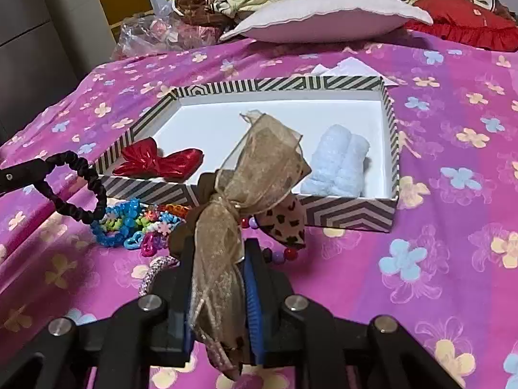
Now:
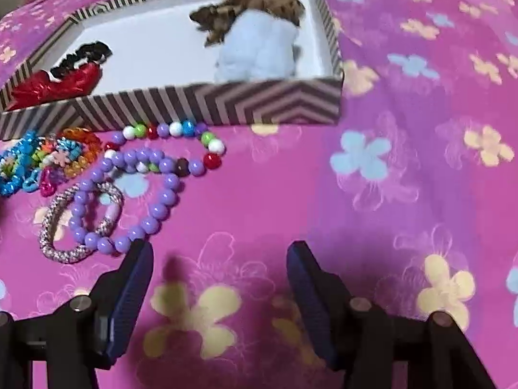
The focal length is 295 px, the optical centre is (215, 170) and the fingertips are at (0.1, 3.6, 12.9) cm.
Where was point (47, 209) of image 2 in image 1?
[147, 268]
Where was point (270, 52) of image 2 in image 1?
[347, 172]
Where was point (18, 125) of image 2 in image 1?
[124, 189]
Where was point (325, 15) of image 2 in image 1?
[392, 132]
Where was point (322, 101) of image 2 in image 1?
[380, 215]
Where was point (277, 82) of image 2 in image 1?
[348, 199]
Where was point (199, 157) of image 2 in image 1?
[281, 250]
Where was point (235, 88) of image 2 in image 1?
[316, 201]
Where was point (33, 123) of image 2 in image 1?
[140, 191]
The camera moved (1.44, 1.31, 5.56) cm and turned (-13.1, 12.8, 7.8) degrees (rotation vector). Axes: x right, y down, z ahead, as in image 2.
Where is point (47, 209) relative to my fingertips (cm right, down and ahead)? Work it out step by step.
In image 1: (147, 268)
Lens distortion: too large to triangulate
Depth by eye ≈ 17.6 cm
Right of the camera ≈ -11.5 cm
Down from the camera ≈ 2.7 cm
From the fingertips = (right, down, depth) - fingertips = (-11.5, 2.7, 17.6) - (0.1, 3.6, 12.9) = (-11.6, -0.9, 4.7) cm
Would the fingertips close on that exact spot? no
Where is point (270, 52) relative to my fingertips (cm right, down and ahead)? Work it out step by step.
In image 1: (347, 172)
Lens distortion: too large to triangulate
Depth by eye ≈ 17.3 cm
Right of the camera ≈ 3.5 cm
Down from the camera ≈ -7.4 cm
From the fingertips = (right, down, depth) - fingertips = (3.5, -7.4, 17.3) - (0.1, 3.6, 12.9) = (3.4, -11.0, 4.4) cm
Would the fingertips close on that exact spot? no
